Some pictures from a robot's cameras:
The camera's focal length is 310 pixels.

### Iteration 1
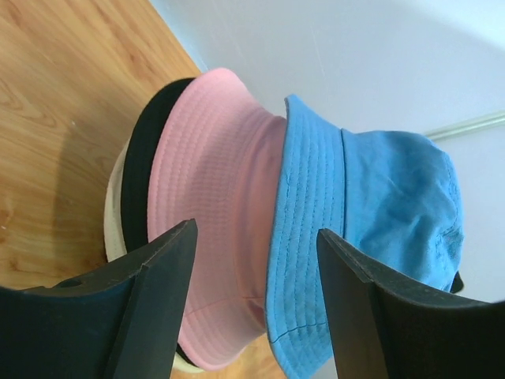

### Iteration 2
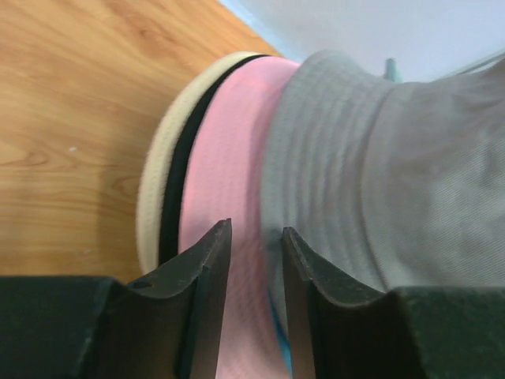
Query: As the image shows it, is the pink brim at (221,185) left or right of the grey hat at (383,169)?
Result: left
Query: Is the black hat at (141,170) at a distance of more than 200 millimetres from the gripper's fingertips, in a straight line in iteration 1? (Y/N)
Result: N
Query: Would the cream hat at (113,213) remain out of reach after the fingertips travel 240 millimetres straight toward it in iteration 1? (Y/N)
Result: N
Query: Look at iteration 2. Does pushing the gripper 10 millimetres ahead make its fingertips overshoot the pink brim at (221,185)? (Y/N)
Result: N
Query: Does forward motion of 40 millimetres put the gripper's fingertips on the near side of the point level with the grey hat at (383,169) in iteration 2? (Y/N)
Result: N
